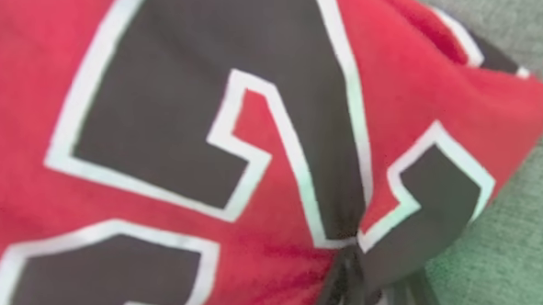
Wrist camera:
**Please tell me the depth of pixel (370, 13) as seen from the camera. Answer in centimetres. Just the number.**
7.2

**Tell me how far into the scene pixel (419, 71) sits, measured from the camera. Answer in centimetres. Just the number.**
6.9

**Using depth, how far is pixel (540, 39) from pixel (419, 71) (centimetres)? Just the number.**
2.7

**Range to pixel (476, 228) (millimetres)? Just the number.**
78

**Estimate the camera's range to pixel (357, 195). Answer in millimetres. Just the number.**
80

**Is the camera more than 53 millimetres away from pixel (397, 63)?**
yes

